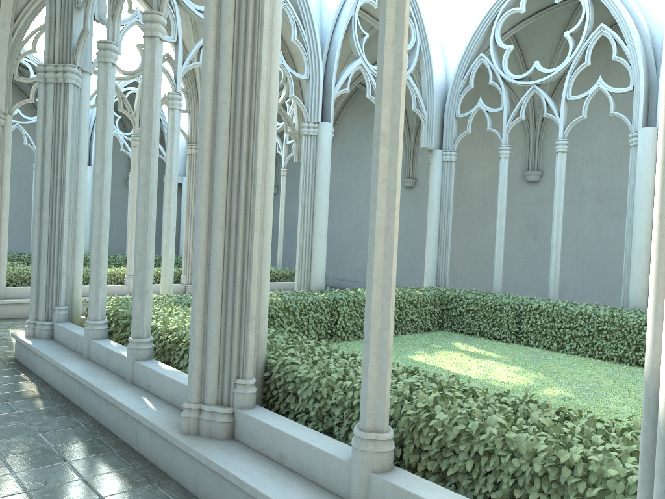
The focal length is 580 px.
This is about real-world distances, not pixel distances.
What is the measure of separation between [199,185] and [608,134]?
13.4 metres

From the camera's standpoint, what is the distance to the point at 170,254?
910 centimetres

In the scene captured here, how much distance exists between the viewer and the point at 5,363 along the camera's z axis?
25.5ft

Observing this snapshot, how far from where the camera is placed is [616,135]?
48.1 feet

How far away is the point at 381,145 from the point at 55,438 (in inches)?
159

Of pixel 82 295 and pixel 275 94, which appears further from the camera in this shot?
pixel 82 295

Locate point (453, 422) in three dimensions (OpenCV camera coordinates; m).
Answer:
(0.71, 1.01, 3.37)

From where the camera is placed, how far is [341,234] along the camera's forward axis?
2240 centimetres

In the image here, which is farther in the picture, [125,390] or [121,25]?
[121,25]

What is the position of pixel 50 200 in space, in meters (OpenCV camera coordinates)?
(-3.83, -0.67, 7.82)

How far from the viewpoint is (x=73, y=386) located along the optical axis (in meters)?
6.22

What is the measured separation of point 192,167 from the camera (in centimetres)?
1430

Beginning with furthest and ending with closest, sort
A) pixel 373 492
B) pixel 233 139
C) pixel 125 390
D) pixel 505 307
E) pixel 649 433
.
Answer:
pixel 505 307
pixel 125 390
pixel 233 139
pixel 373 492
pixel 649 433

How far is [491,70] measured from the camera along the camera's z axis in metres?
12.7

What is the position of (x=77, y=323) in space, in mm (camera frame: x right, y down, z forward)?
(-3617, 1055, 8173)

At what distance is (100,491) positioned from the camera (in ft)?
13.6

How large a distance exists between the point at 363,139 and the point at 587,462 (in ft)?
63.4

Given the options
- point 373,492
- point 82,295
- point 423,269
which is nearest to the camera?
point 373,492

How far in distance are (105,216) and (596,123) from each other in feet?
42.6

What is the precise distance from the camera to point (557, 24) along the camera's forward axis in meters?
14.3

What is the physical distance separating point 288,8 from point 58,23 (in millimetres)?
4075

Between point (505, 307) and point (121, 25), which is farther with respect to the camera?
point (505, 307)

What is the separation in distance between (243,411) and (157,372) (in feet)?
4.78
